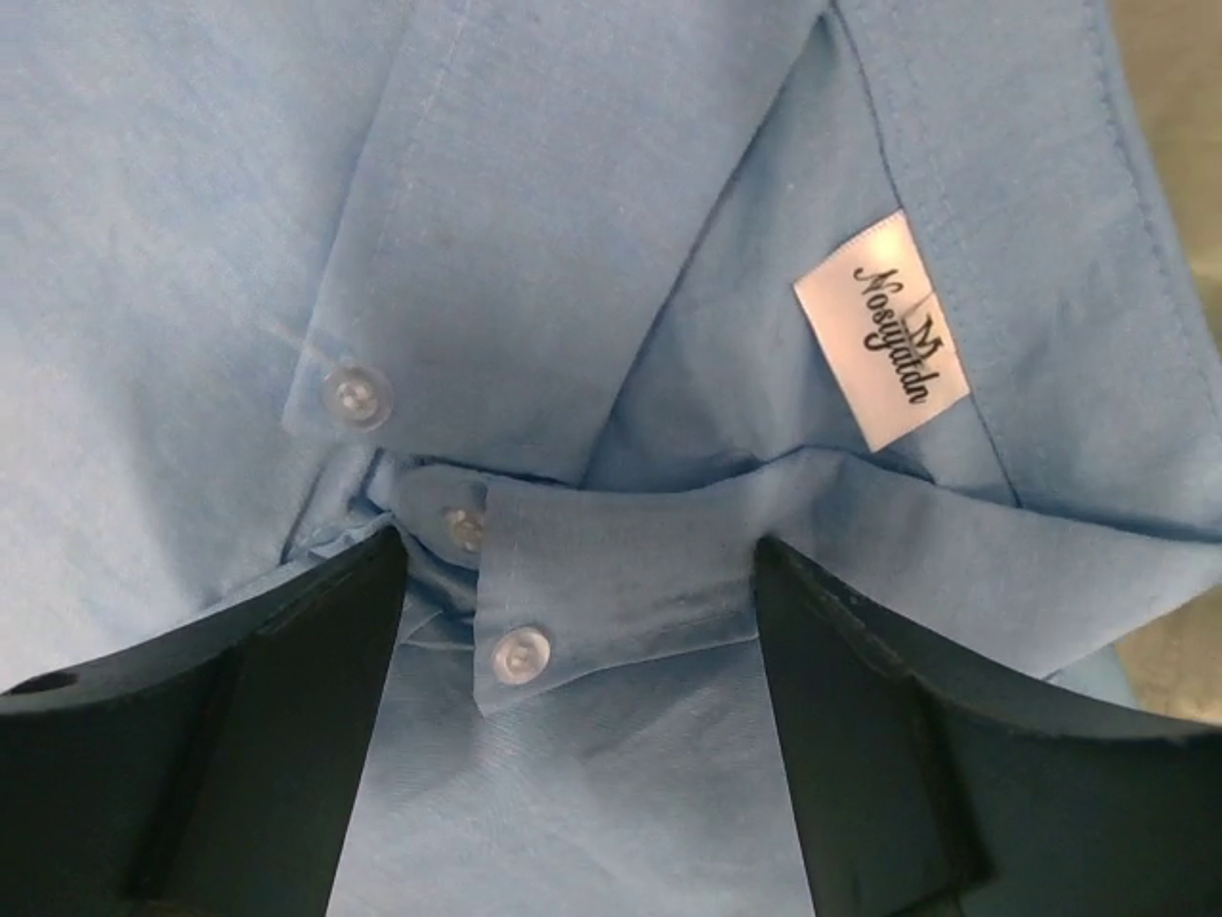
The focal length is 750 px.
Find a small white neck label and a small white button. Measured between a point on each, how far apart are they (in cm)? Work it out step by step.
Small white neck label: at (867, 300), depth ≈ 12.4 cm
Small white button: at (524, 650), depth ≈ 13.7 cm
Gap across the image ≈ 8.5 cm
Depth gap = 13.7 - 12.4 = 1.3 cm
Straight-line distance = √(gap across the image² + depth gap²) = √(8.5² + 1.3²) = 8.6 cm
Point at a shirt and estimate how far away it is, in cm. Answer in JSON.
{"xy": [434, 268], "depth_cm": 11.6}
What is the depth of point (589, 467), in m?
0.134
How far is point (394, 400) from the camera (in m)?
0.123
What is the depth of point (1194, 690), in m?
0.163
